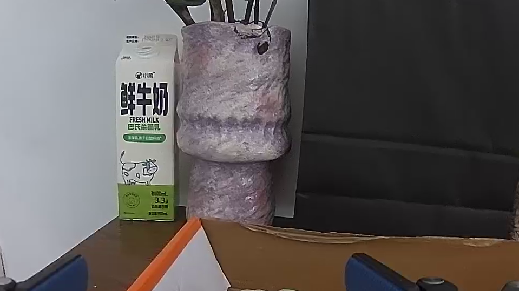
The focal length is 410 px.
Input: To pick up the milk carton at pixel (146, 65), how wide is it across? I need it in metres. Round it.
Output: 0.07 m
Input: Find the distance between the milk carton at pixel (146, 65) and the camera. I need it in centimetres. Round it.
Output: 45 cm
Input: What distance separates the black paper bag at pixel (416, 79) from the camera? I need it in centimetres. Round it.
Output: 37 cm
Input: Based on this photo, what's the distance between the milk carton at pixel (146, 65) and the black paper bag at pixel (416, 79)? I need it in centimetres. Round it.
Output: 30 cm
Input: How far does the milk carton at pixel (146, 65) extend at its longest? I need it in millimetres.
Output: 225 mm
